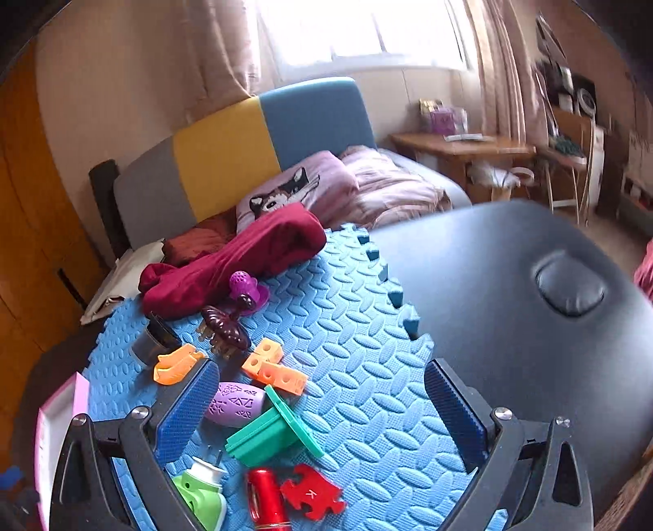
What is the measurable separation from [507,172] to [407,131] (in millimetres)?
558

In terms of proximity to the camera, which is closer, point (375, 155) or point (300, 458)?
point (300, 458)

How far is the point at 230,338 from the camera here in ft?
0.749

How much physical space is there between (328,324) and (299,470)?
155mm

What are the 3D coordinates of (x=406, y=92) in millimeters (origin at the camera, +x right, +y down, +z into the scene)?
(438, -984, 947)

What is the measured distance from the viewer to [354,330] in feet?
0.832

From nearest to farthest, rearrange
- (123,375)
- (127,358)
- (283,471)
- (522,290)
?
(283,471)
(522,290)
(123,375)
(127,358)

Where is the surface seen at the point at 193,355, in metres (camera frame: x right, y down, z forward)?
(-0.141, 0.078, 0.243)

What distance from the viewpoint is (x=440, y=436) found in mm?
151

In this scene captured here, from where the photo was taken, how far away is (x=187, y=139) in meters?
0.743

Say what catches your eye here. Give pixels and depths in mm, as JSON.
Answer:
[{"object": "dark table", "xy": [510, 286], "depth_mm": 252}, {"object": "blue foam mat", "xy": [359, 335], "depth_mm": 247}]

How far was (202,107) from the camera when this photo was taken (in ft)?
2.588

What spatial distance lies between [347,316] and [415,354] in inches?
3.43

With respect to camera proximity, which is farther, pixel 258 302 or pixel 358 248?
pixel 358 248

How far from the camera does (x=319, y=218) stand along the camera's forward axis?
55.0 cm

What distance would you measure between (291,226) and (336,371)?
184 millimetres

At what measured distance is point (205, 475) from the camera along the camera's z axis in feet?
0.454

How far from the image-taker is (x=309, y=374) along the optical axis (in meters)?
0.225
